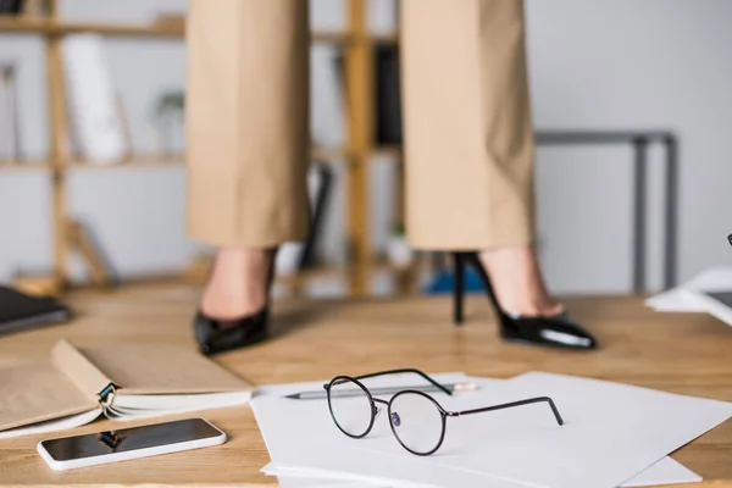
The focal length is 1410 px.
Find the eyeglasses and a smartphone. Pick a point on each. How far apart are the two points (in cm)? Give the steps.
Eyeglasses: pixel (401, 410), depth ≈ 108.1 cm
Smartphone: pixel (129, 443), depth ≈ 102.6 cm
Offset in the image plane ≈ 20.0 cm
Depth offset = 108.1 - 102.6 = 5.5 cm
Distance = √(offset in the image plane² + depth offset²) = √(20.0² + 5.5²) = 20.7 cm
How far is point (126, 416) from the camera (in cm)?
109.1
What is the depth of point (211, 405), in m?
1.125
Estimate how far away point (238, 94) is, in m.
1.378
